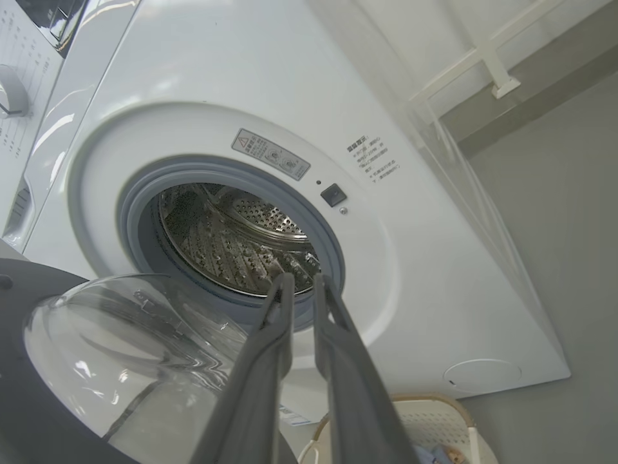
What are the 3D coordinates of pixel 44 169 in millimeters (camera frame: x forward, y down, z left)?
(357, -75, 314)

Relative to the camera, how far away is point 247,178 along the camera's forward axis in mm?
326

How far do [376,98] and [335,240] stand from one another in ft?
0.51

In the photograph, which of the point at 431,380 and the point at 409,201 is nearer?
the point at 409,201

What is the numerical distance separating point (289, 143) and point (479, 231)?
19.2 centimetres

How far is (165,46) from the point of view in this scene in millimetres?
244

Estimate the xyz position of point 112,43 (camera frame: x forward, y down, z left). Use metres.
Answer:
(0.254, -0.158, 0.164)

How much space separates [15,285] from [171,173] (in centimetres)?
16.8

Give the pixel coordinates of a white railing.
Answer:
[495, 70]

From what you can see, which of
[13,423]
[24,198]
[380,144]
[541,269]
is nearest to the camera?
[13,423]

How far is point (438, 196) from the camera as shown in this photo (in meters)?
0.28

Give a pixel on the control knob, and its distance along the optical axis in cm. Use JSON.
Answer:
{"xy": [1, 90], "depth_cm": 29.2}

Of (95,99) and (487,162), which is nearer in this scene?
(95,99)

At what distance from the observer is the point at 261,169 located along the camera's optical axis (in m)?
0.32

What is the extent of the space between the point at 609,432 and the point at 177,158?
61.2 cm

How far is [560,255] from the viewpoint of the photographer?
0.61 meters

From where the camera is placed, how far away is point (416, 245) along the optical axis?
0.31 m

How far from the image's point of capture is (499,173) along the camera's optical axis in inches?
33.42

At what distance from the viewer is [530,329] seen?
345 mm
